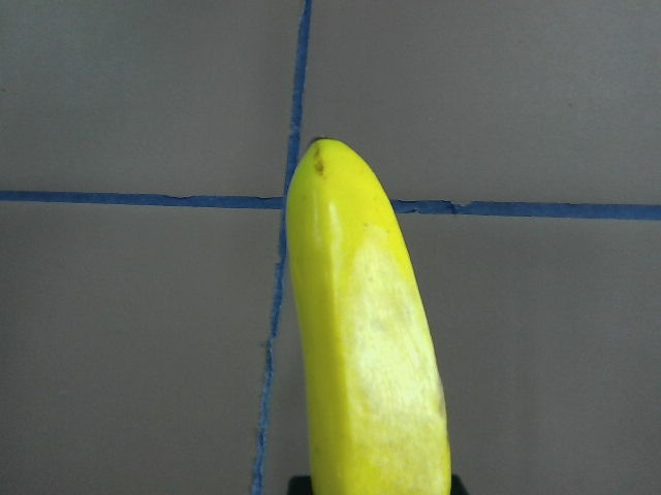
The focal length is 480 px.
Find the depth of the spot at x=63, y=476.
40.9 centimeters
From the camera's viewpoint, is the spot at x=499, y=325 closer in than the spot at x=46, y=283?
yes
Give me the range from the camera to the spot at x=292, y=30.
41.3 centimeters
Distance from the spot at x=63, y=476 to the spot at x=272, y=271?
25.9 centimeters
